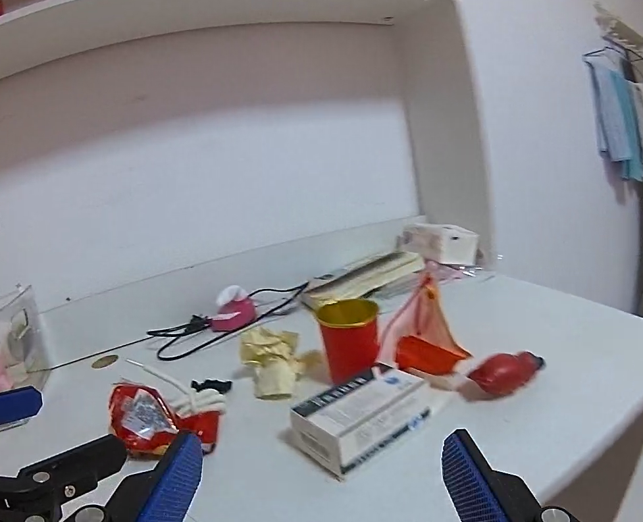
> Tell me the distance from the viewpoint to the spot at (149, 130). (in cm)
63.1 cm.
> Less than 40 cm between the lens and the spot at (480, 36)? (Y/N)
N.
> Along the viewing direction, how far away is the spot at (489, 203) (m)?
0.681 m.
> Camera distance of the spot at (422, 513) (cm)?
22.7 cm.
